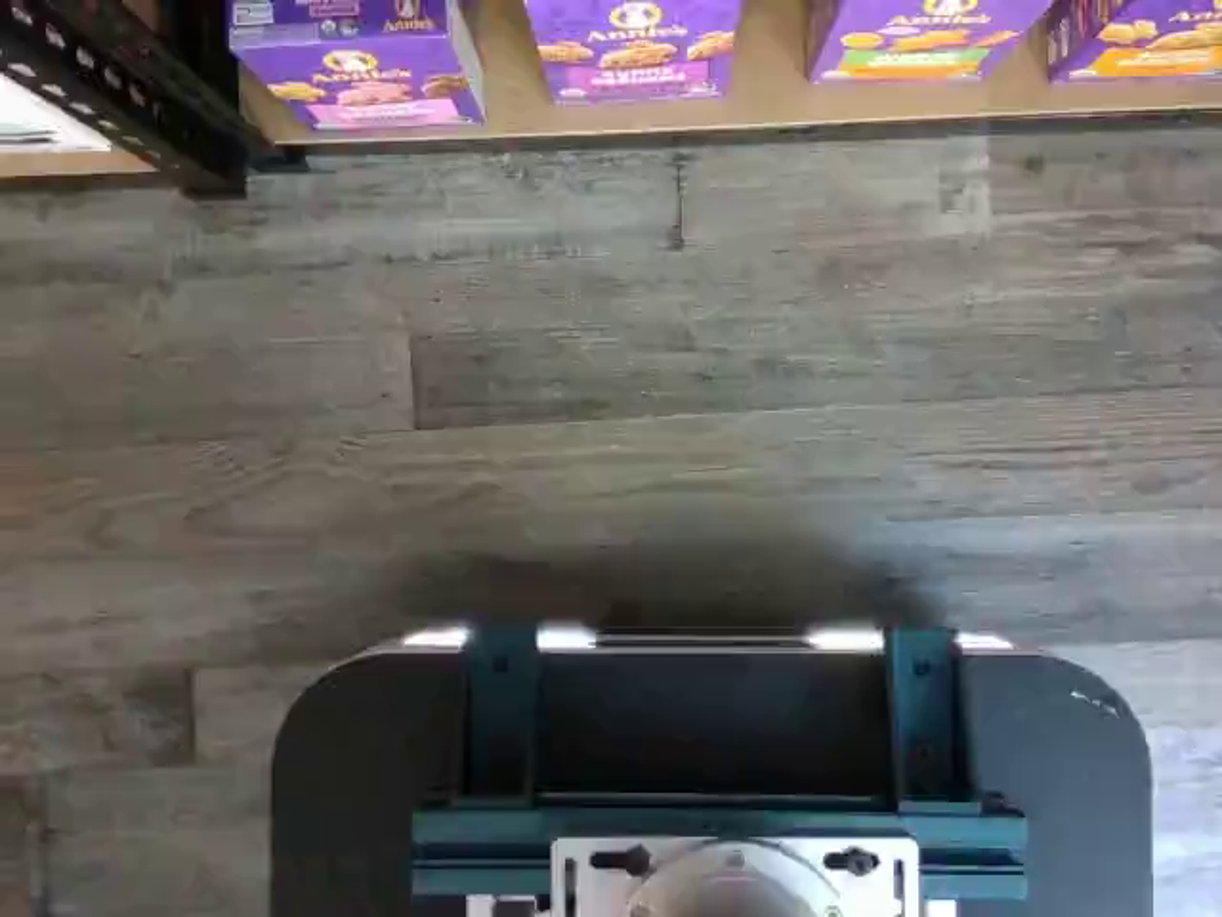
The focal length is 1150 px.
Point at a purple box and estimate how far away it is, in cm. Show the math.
Pixel: (604, 48)
Opposite edges: (541, 52), (732, 52)
Span in the image = 732 − 541 = 191 px
Real span ≈ 13.6 cm
Depth = focal length × real span ÷ span in the image = 1150 × 13.6 ÷ 191 = 81.9 cm
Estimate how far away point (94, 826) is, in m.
0.998
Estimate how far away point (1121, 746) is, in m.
0.653
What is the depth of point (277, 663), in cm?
99.6
